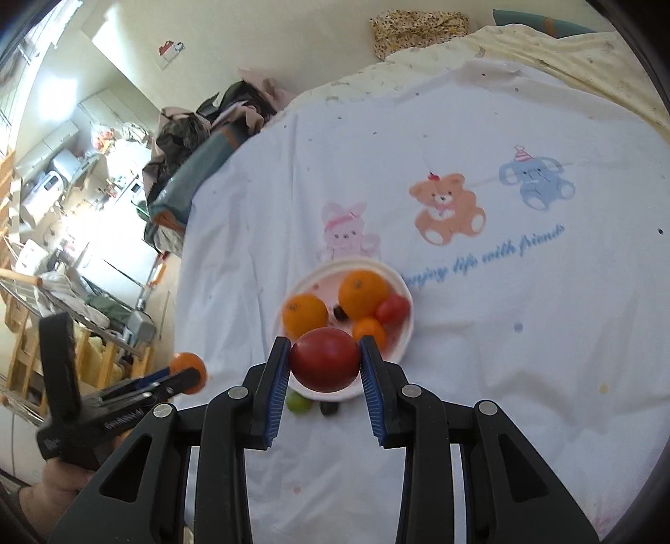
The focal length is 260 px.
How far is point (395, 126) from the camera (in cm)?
50.1
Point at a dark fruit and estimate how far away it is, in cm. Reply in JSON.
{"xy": [324, 359], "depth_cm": 10.6}
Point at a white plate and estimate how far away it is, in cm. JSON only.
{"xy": [401, 348], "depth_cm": 26.2}
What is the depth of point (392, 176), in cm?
42.2
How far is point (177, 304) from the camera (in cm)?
50.1
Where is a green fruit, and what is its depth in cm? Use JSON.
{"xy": [296, 403], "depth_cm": 28.7}
